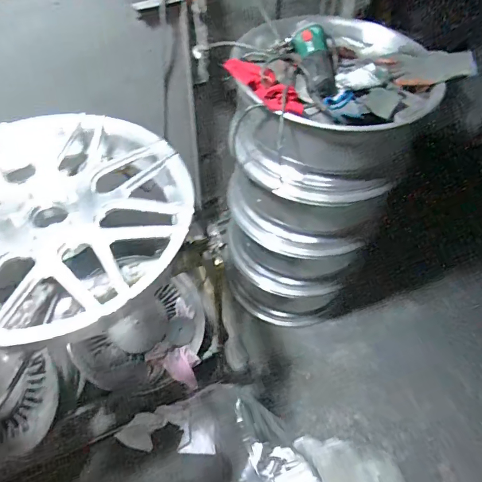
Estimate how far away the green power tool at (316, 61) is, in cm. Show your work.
Opposite edges: (305, 26), (328, 96)
Real span across the line of sight ≈ 16.2 cm
Span in the image = √((328 - 305)² + (96 - 26)²) = 74 px
Focal length ≈ 410 px
Distance = focal length × real span / span in the image = 410 × 16.2 / 74 = 89.8 cm
